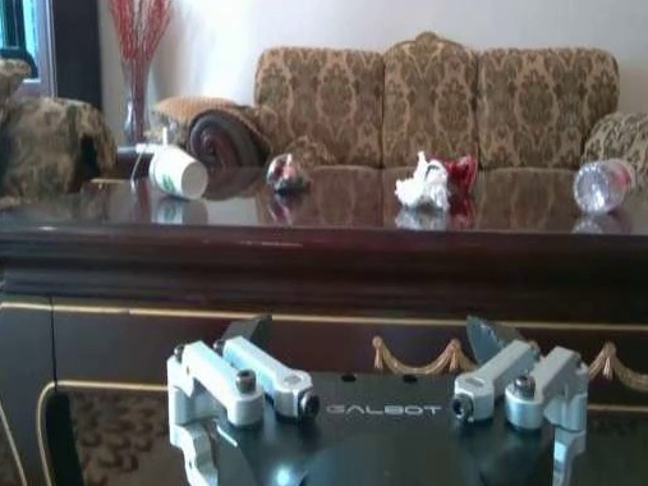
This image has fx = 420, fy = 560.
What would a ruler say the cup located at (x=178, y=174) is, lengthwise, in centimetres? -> Looks like 10.8 cm.
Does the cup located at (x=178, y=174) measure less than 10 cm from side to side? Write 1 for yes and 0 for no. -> 1
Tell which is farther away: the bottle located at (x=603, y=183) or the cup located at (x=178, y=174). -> The cup, I'd say.
